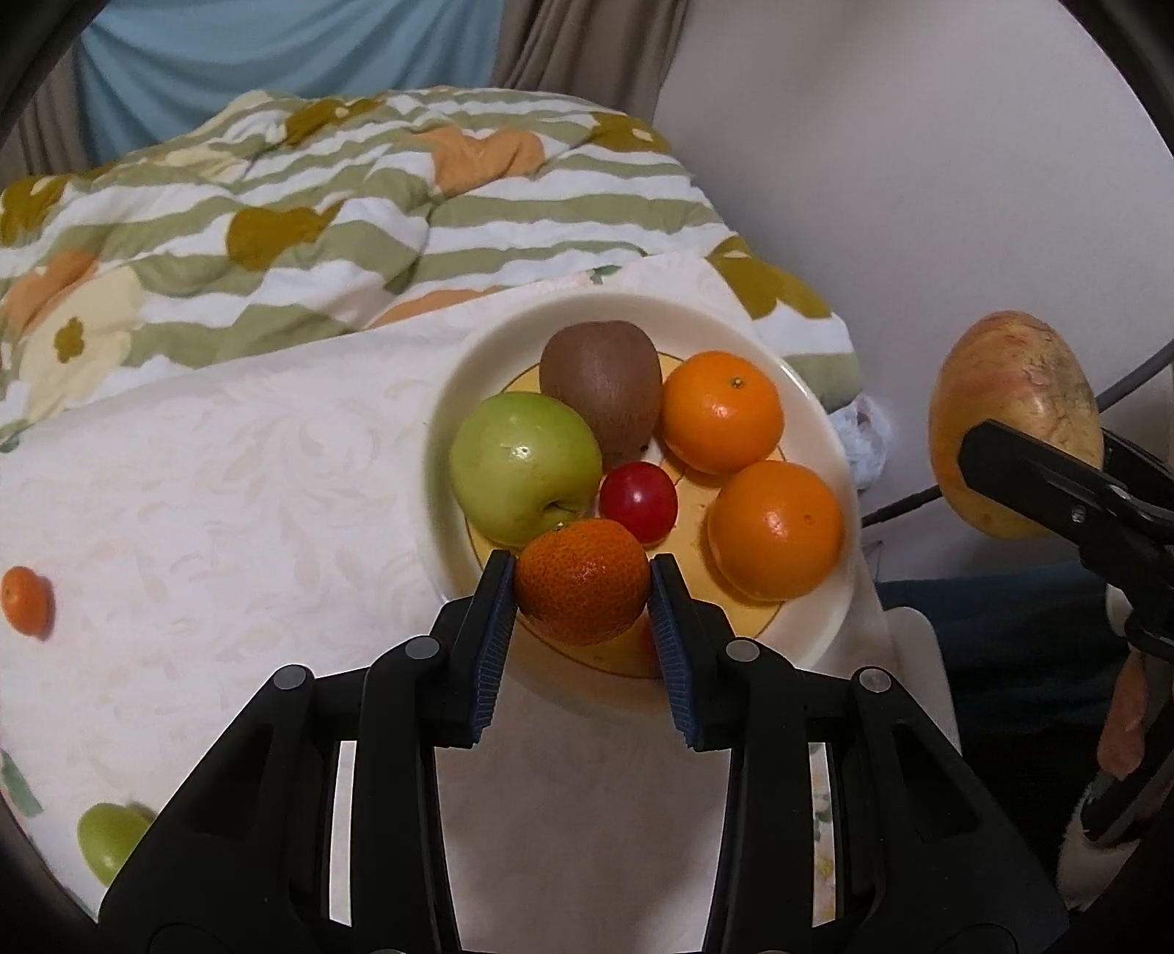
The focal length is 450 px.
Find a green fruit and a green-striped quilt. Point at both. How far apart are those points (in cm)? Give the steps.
Green fruit: at (523, 459), depth ≈ 14.3 cm
Green-striped quilt: at (287, 223), depth ≈ 43.8 cm
Difference in the image plane ≈ 47.1 cm
Depth difference = 43.8 - 14.3 = 29.5 cm
Distance = √(difference in the image plane² + depth difference²) = √(47.1² + 29.5²) = 55.6 cm
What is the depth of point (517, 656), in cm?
13.6
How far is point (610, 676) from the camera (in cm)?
15.7
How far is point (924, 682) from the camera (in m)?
0.157
